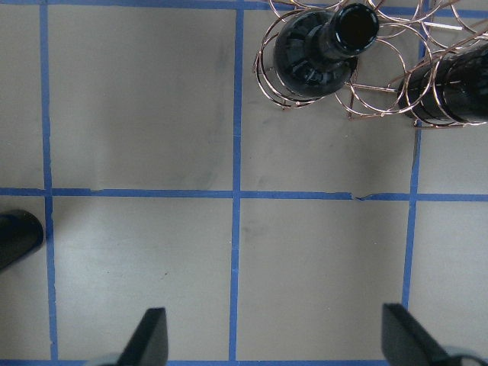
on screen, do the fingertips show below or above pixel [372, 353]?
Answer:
above
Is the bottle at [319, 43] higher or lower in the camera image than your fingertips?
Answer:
higher
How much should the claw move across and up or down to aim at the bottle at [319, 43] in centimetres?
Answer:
3.8 cm right, 14.5 cm up
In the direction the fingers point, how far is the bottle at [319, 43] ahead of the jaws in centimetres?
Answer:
approximately 9.3 cm
